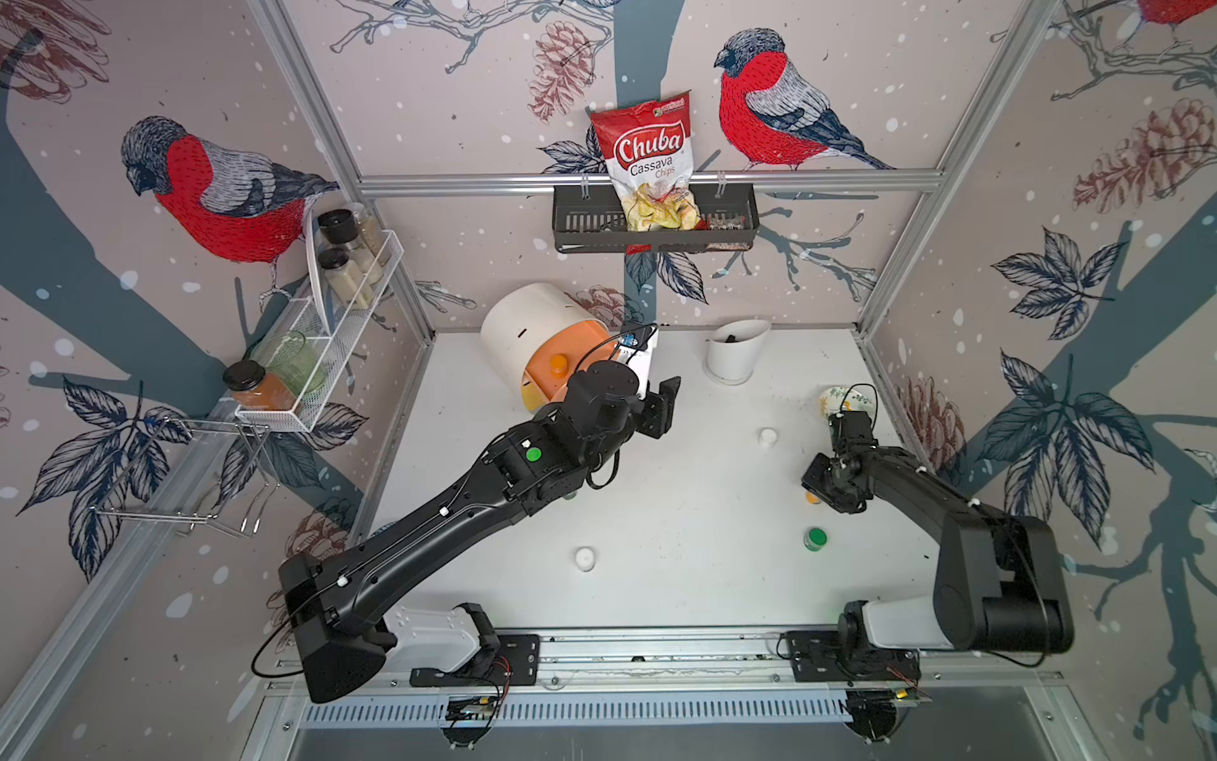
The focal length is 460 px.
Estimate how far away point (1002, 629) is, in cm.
42.6
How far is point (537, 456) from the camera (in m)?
0.461
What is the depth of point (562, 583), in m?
0.833
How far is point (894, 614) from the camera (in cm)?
59.0
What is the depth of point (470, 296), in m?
1.191
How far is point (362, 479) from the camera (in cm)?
98.8
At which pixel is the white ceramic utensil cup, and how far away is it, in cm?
(731, 350), 106.2 cm
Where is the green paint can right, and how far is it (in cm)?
(816, 538), 84.1 cm
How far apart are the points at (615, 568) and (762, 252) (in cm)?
78.9
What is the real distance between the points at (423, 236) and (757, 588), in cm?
102.0
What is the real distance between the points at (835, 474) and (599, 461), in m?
0.463
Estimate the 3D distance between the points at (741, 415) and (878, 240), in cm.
53.4
